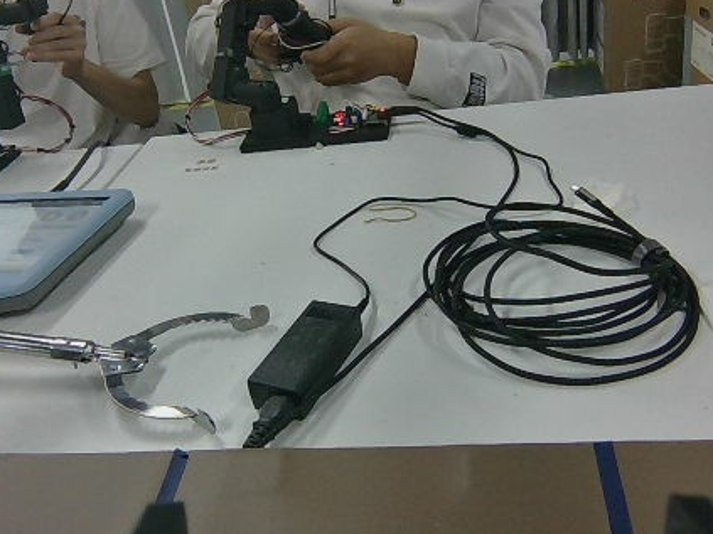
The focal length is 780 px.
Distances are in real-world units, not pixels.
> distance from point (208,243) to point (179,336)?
They're about 16.3 cm apart.
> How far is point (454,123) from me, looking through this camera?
Roughly 98.5 cm from the viewpoint.
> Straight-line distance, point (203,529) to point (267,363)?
Estimated: 19.5 cm.
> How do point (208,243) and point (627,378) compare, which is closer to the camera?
Point (627,378), it seems.
